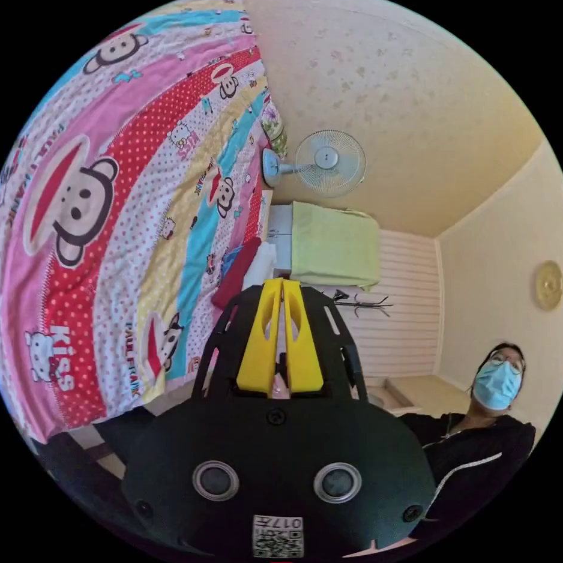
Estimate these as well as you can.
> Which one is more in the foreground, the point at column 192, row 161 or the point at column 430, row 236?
the point at column 192, row 161
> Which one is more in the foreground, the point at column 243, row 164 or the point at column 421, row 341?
the point at column 243, row 164
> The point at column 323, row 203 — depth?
2.11 m
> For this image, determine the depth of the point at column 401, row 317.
2.23 m
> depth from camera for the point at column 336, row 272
2.00 m
